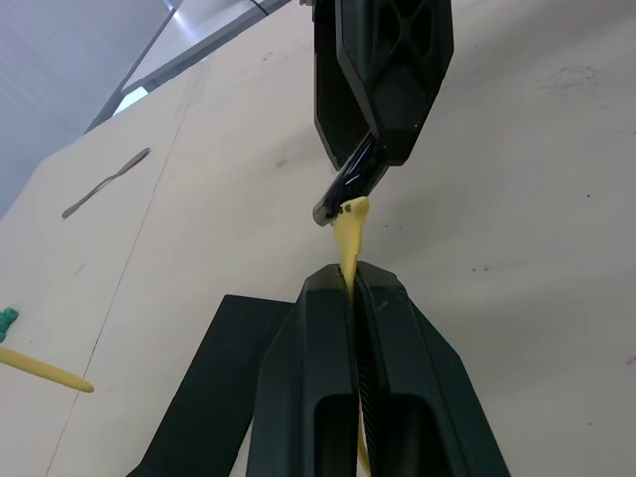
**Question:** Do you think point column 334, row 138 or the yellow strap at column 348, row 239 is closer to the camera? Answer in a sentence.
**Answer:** Measured from the camera, the closer of point column 334, row 138 and the yellow strap at column 348, row 239 is the yellow strap at column 348, row 239.

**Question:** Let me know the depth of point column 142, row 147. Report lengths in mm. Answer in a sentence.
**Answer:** Point column 142, row 147 has a depth from the camera of 512 mm.

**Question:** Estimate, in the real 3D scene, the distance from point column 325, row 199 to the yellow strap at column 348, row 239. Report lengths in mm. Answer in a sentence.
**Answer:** The distance separating point column 325, row 199 and the yellow strap at column 348, row 239 is roughly 19 mm.

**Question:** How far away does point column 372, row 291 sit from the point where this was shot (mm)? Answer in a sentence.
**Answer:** Seen from the camera, point column 372, row 291 lies at a depth of 77 mm.

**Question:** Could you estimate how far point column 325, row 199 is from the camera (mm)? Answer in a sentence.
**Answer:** Measured from the camera, point column 325, row 199 is 110 mm away.

